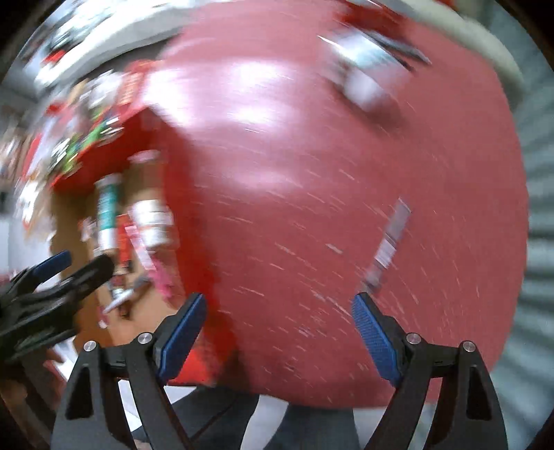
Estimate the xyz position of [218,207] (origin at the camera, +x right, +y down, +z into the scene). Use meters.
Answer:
(-0.075, -0.037, 0.254)

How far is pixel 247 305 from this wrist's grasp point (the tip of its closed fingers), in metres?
0.135

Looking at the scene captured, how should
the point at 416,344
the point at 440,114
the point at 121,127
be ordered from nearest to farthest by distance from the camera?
the point at 416,344 < the point at 121,127 < the point at 440,114

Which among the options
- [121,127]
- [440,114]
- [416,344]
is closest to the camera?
[416,344]

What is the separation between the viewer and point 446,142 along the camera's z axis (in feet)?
0.730

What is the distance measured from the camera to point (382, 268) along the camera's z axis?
0.763 feet

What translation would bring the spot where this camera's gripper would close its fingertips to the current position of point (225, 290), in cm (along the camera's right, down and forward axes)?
(-6.6, 2.9, 12.3)

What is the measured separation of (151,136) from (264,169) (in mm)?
169

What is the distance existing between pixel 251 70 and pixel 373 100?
0.189 m

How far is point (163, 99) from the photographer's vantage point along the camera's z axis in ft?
0.888

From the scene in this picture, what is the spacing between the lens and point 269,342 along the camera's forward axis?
0.809 ft

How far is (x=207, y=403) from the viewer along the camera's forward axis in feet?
0.853

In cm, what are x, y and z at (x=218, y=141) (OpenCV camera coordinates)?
(-8.0, -12.8, 25.6)

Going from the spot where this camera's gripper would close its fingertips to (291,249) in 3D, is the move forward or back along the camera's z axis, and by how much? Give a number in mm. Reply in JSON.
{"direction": "forward", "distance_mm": 115}

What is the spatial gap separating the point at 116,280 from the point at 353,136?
390 mm

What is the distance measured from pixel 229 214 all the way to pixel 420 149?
0.271m

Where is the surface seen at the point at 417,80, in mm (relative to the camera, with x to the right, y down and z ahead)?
(230, -262, 227)

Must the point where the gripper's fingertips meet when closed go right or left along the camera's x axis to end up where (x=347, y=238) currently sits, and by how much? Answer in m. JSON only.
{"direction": "right", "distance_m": 0.078}

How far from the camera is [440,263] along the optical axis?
22.4 centimetres

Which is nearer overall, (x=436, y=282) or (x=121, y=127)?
(x=121, y=127)

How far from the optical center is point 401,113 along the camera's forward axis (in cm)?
23.0

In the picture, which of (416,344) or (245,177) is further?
(245,177)

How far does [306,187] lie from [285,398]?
291 mm

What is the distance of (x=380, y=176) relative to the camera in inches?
9.22

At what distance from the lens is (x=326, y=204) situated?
24.1cm

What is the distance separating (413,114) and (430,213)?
0.149 metres
